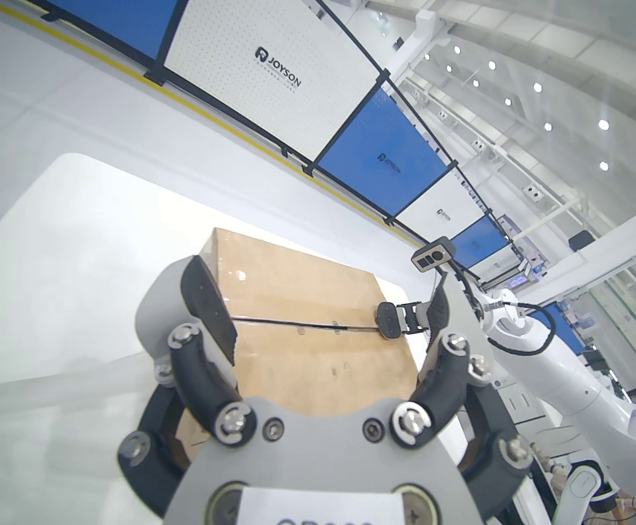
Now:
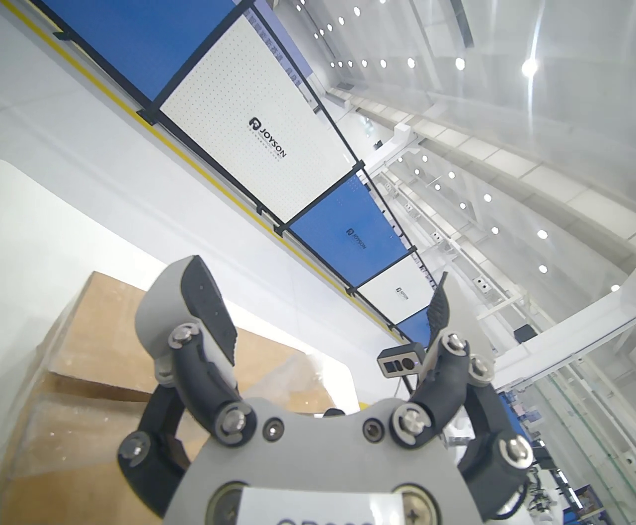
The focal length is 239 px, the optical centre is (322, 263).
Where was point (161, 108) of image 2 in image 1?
[165, 64]
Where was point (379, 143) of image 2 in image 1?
[400, 41]
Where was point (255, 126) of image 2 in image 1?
[262, 57]
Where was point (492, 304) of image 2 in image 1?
[545, 212]
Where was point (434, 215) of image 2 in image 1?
[473, 119]
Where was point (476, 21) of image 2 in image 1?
out of view
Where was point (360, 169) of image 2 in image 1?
[385, 80]
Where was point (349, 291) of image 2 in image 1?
[387, 221]
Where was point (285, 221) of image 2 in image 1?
[313, 159]
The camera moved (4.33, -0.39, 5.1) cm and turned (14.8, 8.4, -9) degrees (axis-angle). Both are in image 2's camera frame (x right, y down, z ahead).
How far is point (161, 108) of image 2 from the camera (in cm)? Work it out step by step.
Match in image 1: (165, 64)
Lens distortion: too large to triangulate
Estimated depth: about 175.2 cm
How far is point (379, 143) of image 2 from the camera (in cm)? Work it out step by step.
Match in image 1: (400, 41)
Lens distortion: too large to triangulate
Estimated depth: about 586.4 cm
